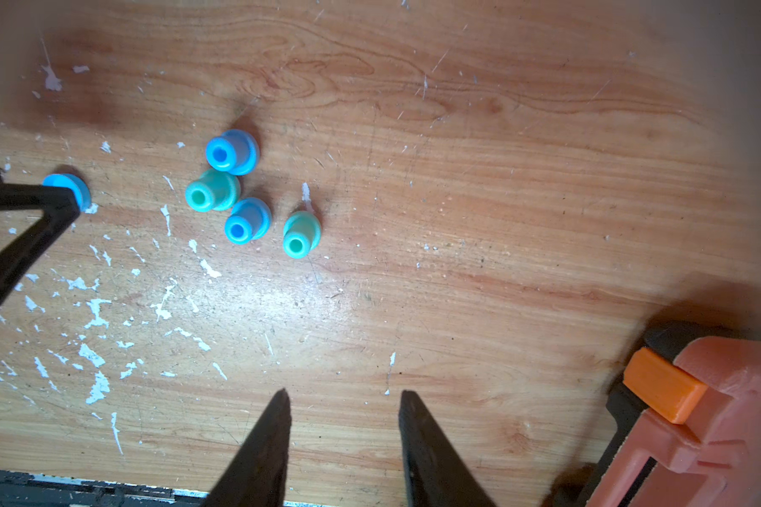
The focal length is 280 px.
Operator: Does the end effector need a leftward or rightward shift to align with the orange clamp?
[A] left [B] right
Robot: B
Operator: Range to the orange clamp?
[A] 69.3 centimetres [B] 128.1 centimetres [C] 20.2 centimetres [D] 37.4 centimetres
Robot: C
